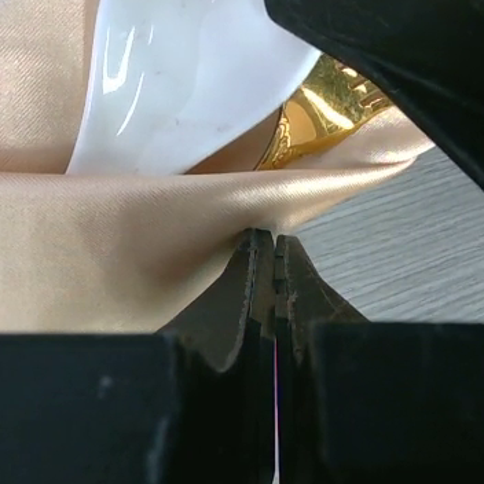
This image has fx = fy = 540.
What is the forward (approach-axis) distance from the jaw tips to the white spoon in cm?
1.6
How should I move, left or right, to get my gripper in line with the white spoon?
left
